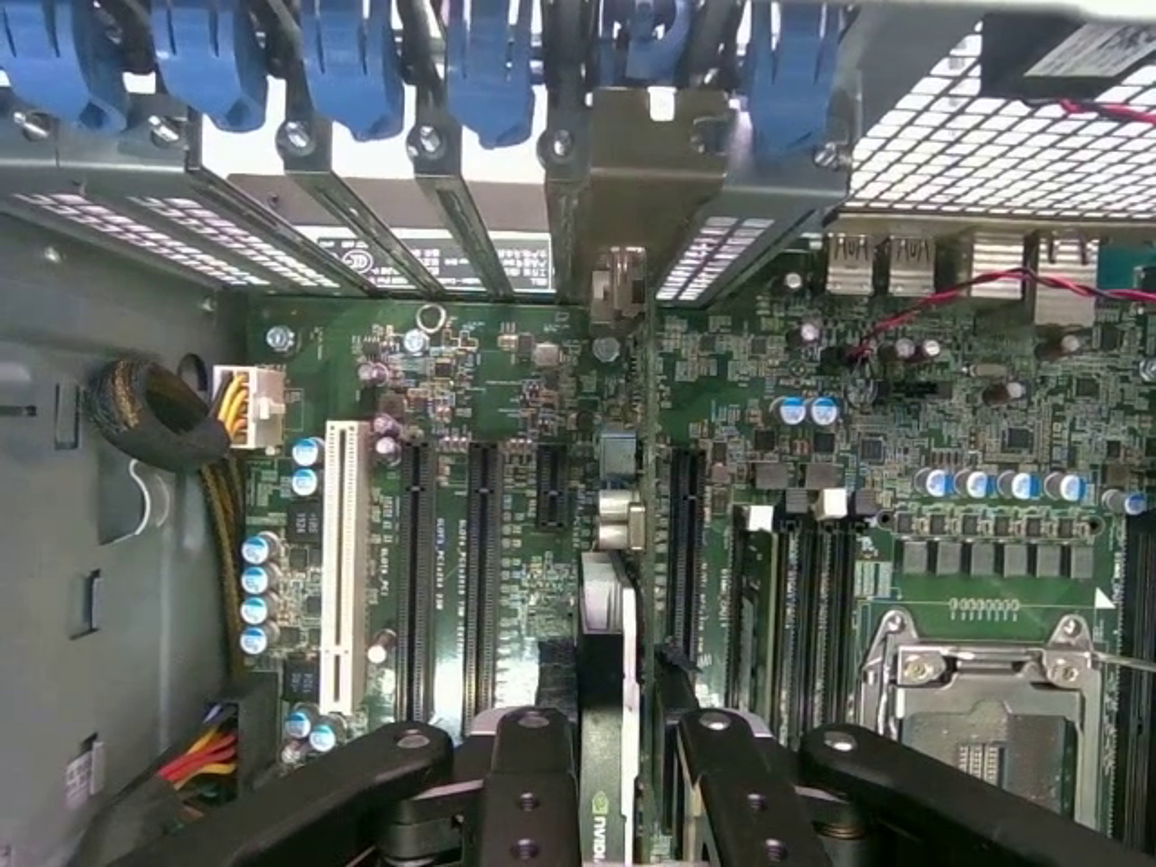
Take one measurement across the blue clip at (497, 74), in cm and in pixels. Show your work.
Real size: about 1.1 cm
Opposite edges: (447, 74), (530, 74)
Size in the image = 530 - 447 = 83 px
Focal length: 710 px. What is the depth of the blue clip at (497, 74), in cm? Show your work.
Distance = focal length * real size / size in the image = 710 * 1.1 / 83 = 9.4 cm
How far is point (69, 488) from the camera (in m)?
0.15
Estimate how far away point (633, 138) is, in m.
0.11
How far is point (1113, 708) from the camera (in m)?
0.22
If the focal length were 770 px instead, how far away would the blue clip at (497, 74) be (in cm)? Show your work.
Distance = focal length * real size / size in the image = 770 * 1.1 / 83 = 10.2 cm
